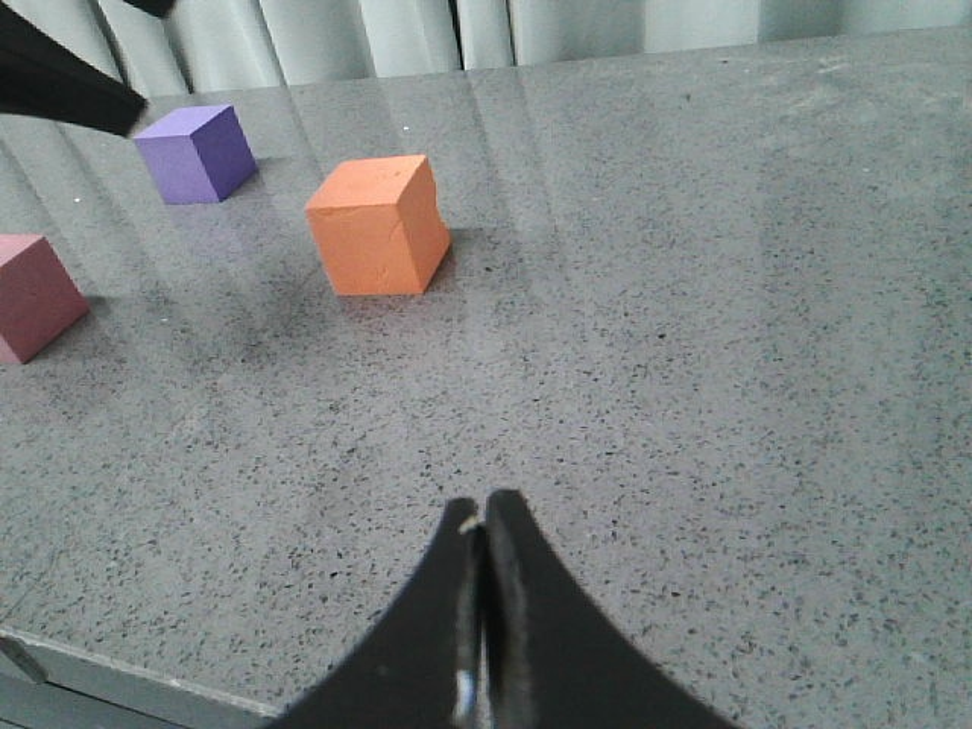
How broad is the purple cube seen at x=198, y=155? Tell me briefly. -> Around 3 inches across.
